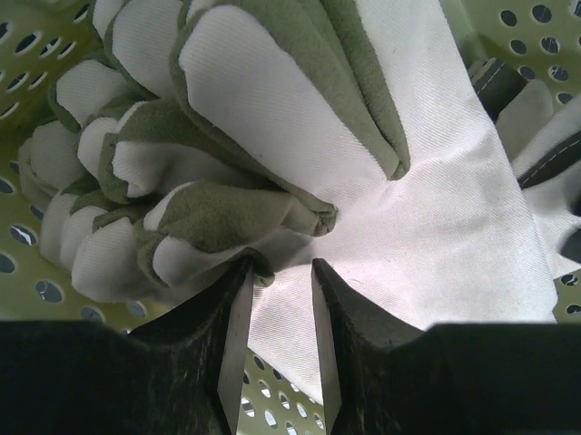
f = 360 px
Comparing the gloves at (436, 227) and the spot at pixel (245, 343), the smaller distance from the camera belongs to the spot at pixel (245, 343).
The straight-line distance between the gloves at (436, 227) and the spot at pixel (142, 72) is 12.0 centimeters.
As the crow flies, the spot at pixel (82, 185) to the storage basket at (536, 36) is 19.8 centimeters.
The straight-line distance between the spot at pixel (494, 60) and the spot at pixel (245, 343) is 16.8 centimeters.
